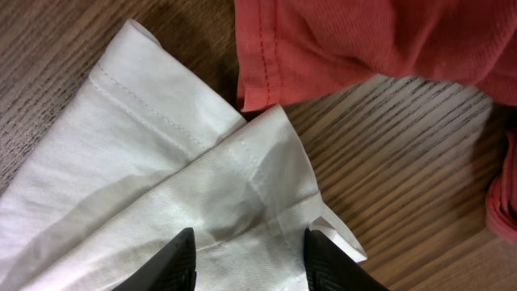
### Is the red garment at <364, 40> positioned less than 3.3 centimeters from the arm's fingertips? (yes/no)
No

